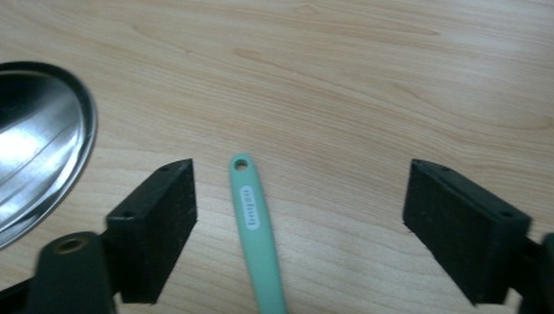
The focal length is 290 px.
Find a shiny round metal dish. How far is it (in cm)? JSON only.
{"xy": [47, 102], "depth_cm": 19.3}
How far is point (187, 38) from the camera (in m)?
0.22
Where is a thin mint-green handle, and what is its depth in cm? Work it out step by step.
Position in the image: (248, 199)
Edges: (241, 237), (270, 231)
Apparent span = √((270 - 241)² + (237 - 231)²) = 30 px
Real span ≈ 1.5 cm
Distance = focal length · real span / apparent span = 290 · 1.5 / 30 = 14.5 cm
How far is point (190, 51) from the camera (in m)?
0.21
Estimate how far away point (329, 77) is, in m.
0.20
